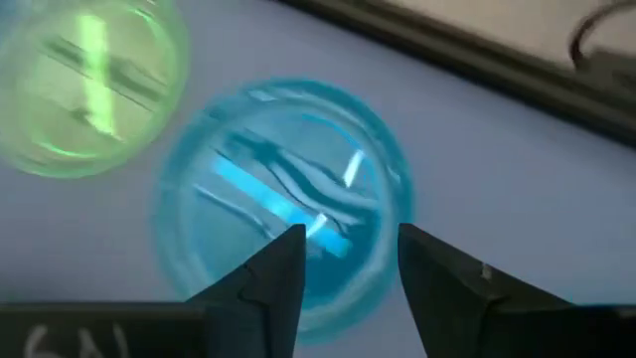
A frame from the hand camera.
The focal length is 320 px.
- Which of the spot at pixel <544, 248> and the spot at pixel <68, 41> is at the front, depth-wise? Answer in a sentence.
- Between the spot at pixel <544, 248> and the spot at pixel <68, 41>, the one more in the foreground is the spot at pixel <544, 248>.
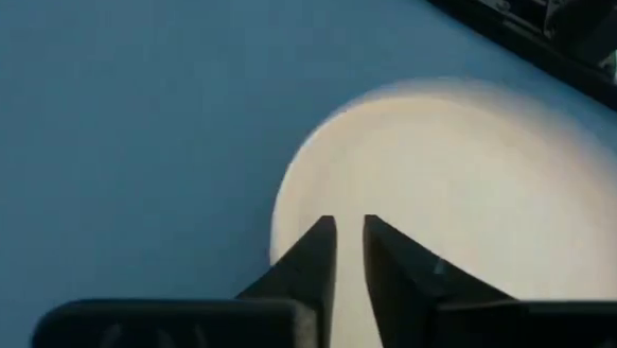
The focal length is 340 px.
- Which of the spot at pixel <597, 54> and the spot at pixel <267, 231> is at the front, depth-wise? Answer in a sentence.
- Between the spot at pixel <597, 54> and the spot at pixel <267, 231>, the one more in the foreground is the spot at pixel <267, 231>.
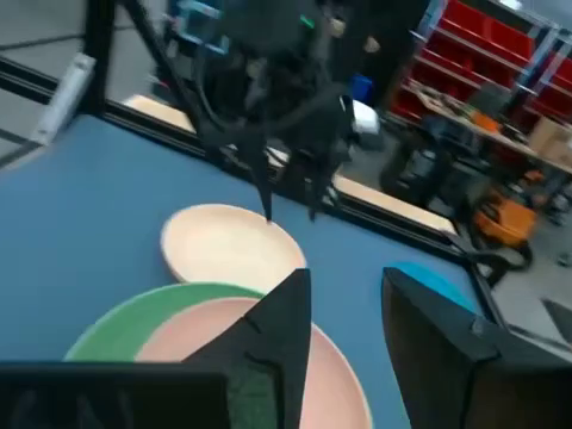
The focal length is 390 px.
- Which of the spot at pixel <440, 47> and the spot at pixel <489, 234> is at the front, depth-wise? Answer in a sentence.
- Between the spot at pixel <440, 47> and the spot at pixel <489, 234>, the one more in the foreground is the spot at pixel <489, 234>.
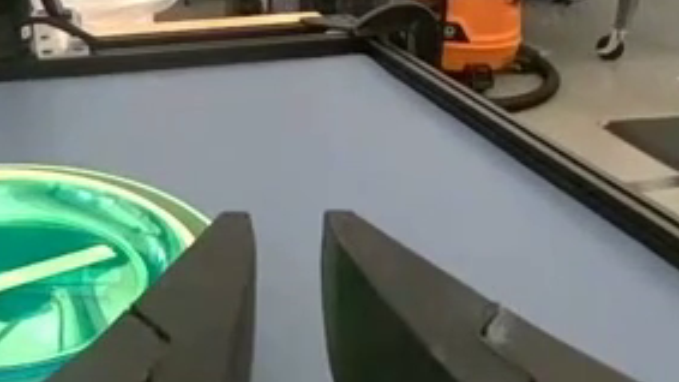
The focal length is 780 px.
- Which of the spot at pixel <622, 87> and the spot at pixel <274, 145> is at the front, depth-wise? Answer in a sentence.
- Between the spot at pixel <622, 87> and the spot at pixel <274, 145>, the one more in the foreground is the spot at pixel <274, 145>.
